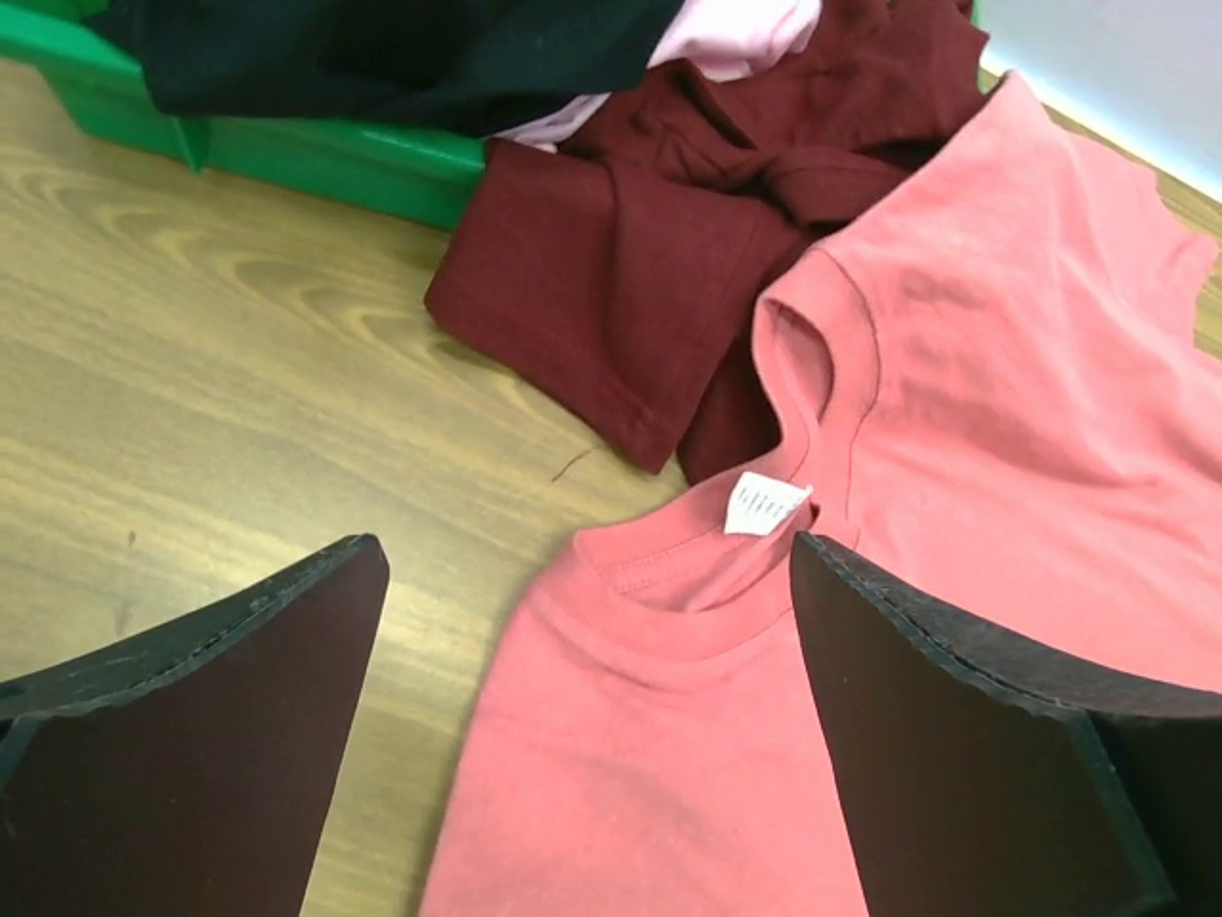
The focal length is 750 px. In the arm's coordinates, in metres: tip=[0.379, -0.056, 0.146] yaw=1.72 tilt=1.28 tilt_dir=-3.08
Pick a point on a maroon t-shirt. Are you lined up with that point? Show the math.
Maroon t-shirt: at (608, 262)
Spot straight below the gripper: (496, 642)
Error right in the image: about 0.024 m
Error up in the image: about 0.123 m
Image right, in the arm's axes = (cos(yaw), sin(yaw)) = (cos(1.72), sin(1.72)) = (-0.149, 0.989)
Image up, in the arm's axes = (-sin(yaw), cos(yaw)) = (-0.989, -0.149)
Move = error right * image right + error up * image up = 0.024 * (-0.149, 0.989) + 0.123 * (-0.989, -0.149) = (-0.125, 0.005) m
Target = tip + move = (0.379, -0.056) + (-0.125, 0.005) = (0.254, -0.051) m
Distance to move = sqrt((-0.125)^2 + 0.005^2) = 0.125 m
Lined up (within 0.02 m)? 0.125 >= 0.02, so no
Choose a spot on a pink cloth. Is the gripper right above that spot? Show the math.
Pink cloth: at (995, 396)
Spot straight below the gripper: (496, 642)
Error right in the image: about 0.196 m
Error up in the image: about 0.103 m
Image right, in the arm's axes = (cos(yaw), sin(yaw)) = (cos(1.72), sin(1.72)) = (-0.149, 0.989)
Image up, in the arm's axes = (-sin(yaw), cos(yaw)) = (-0.989, -0.149)
Move = error right * image right + error up * image up = 0.196 * (-0.149, 0.989) + 0.103 * (-0.989, -0.149) = (-0.131, 0.178) m
Target = tip + move = (0.379, -0.056) + (-0.131, 0.178) = (0.248, 0.122) m
Distance to move = sqrt((-0.131)^2 + 0.178^2) = 0.221 m
Lined up (within 0.02 m)? 0.221 >= 0.02, so no
